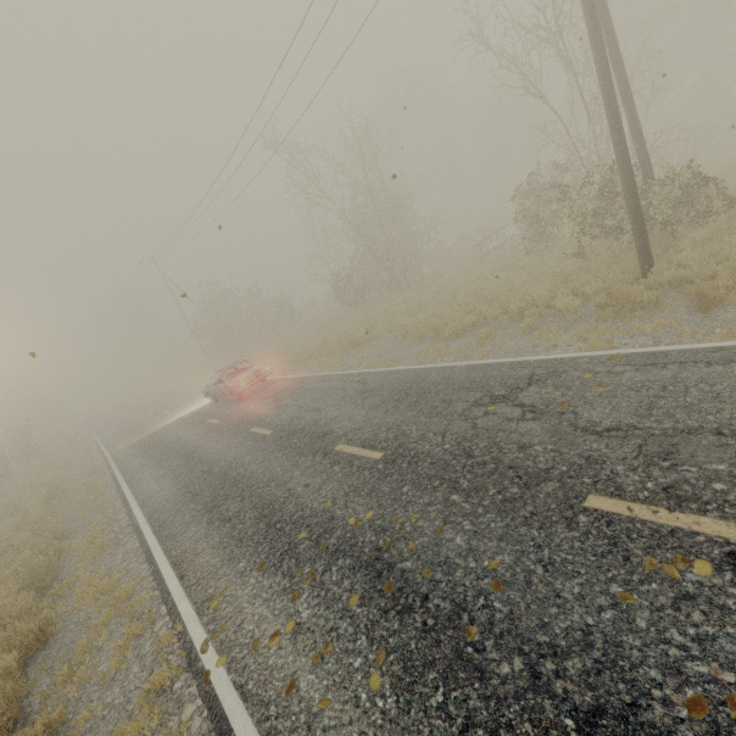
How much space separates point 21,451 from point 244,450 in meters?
32.6

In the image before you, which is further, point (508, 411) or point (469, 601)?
point (508, 411)

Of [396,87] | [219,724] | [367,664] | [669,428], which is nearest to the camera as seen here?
[367,664]

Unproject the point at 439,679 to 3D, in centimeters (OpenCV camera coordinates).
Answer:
(60, 260, 327)

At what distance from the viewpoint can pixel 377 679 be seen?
350 centimetres

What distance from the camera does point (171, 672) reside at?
498 centimetres

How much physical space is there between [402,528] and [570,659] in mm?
2366

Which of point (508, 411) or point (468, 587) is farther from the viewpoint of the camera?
point (508, 411)

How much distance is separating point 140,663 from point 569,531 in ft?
19.4

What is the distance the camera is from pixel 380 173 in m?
23.8

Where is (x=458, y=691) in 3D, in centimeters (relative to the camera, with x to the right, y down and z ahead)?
(72, 258, 313)

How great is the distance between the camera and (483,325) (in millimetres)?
11943

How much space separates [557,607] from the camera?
3.32 metres

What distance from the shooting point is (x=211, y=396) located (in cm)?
1881

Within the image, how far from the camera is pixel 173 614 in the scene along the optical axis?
590cm

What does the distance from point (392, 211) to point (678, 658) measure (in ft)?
75.4

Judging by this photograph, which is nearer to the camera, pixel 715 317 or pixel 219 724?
pixel 219 724

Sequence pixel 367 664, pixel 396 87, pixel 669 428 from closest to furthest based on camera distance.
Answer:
pixel 367 664
pixel 669 428
pixel 396 87

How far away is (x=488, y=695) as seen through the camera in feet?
9.87

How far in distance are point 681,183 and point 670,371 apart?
7790 millimetres

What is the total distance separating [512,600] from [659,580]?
46.5 inches

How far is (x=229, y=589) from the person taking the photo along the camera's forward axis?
5667 millimetres
